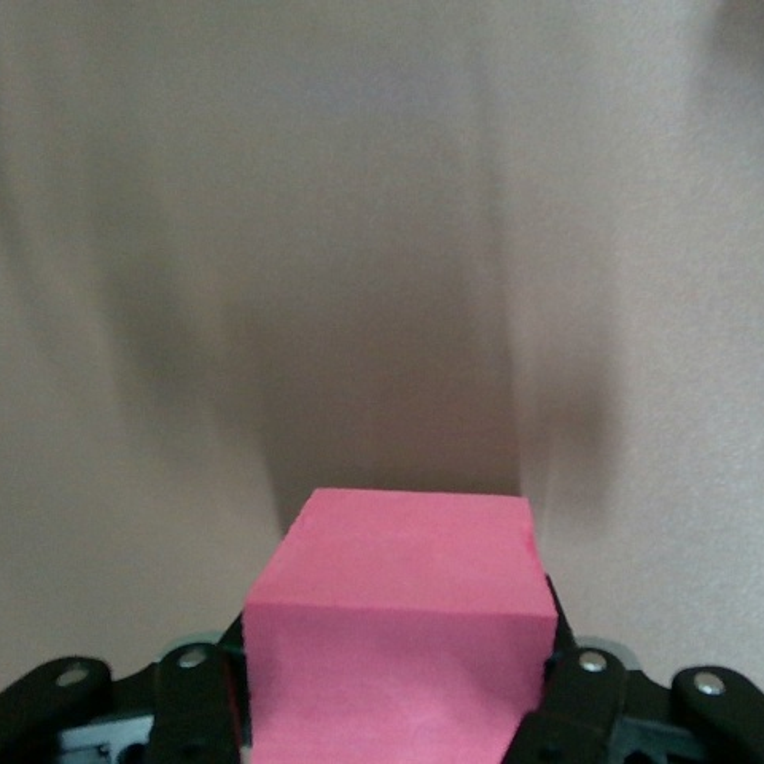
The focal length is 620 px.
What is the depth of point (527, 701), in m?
0.116
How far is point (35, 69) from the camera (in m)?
0.184
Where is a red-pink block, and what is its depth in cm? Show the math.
Pixel: (400, 619)
Endpoints: (244, 626), (554, 626)
Span in pixels = 554 - 244 = 310 px
Real span ~ 5.7 cm
Distance = focal length * real span / span in pixels = 620 * 5.7 / 310 = 11.4 cm
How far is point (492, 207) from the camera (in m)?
0.164
